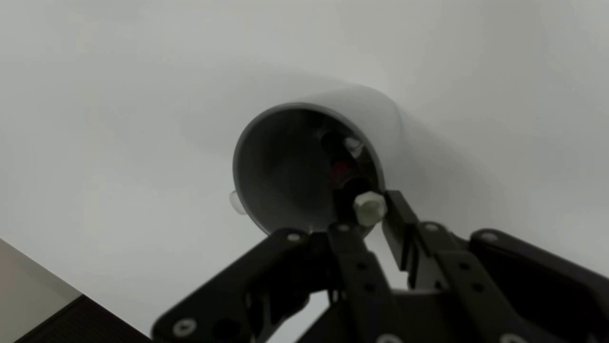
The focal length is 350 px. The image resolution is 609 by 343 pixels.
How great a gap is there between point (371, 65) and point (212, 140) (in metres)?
0.176

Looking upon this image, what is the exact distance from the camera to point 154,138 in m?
0.384

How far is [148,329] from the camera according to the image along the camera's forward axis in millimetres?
529

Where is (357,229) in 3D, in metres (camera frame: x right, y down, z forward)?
(0.019, 0.021, 0.129)

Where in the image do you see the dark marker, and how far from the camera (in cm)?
[370,209], 15.5 cm

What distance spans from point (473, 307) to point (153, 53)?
0.359 metres

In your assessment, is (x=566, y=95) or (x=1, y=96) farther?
(x=1, y=96)

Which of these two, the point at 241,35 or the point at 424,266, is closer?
the point at 424,266

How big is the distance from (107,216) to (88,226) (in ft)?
0.162

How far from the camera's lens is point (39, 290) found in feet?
2.785

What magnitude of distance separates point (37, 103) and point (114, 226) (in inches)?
7.05

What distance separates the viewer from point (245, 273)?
0.101 meters

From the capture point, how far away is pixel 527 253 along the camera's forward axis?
111 mm

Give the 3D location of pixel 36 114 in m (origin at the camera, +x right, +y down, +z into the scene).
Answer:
(-0.342, -0.075, 0.442)

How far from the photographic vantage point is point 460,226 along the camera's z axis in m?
0.291

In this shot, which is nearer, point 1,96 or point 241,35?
point 241,35

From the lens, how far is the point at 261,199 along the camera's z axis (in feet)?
0.681

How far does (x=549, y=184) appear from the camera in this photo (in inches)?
10.09
